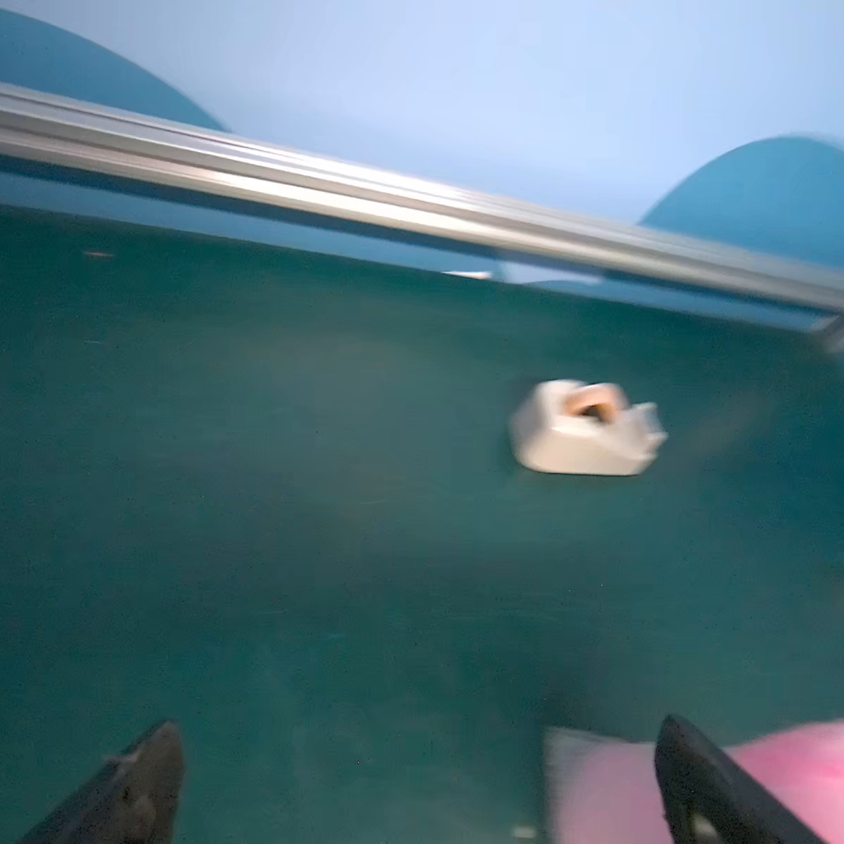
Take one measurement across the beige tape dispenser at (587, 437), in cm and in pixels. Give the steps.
Physical size ≈ 7.1 cm
Opposite edges: (586, 475), (590, 384)
Size in the image = √((590 − 586)² + (475 − 384)²) = 91 px
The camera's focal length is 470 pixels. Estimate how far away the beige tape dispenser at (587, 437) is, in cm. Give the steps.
Depth = focal length × physical size / size in the image = 470 × 7.1 / 91 = 36.7 cm
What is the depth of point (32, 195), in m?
0.375
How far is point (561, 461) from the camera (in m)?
0.374
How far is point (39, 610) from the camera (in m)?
0.242
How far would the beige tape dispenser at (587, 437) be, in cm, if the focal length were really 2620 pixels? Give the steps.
Depth = focal length × physical size / size in the image = 2620 × 7.1 / 91 = 204.4 cm
